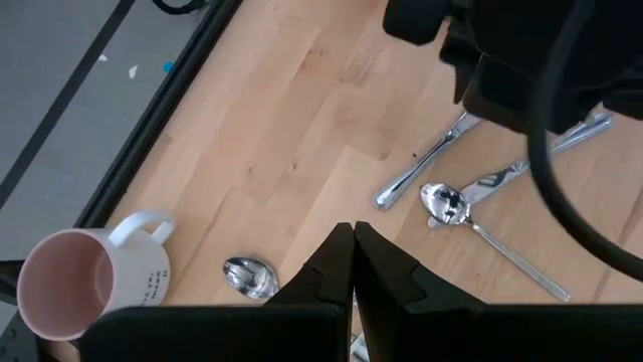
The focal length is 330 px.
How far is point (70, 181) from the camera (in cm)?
138.5
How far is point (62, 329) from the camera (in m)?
0.28
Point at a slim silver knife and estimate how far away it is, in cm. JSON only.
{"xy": [487, 185], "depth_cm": 33.3}
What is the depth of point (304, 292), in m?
0.06
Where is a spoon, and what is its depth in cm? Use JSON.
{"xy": [251, 277], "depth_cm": 32.2}
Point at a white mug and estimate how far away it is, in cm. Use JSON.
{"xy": [94, 272], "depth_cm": 36.0}
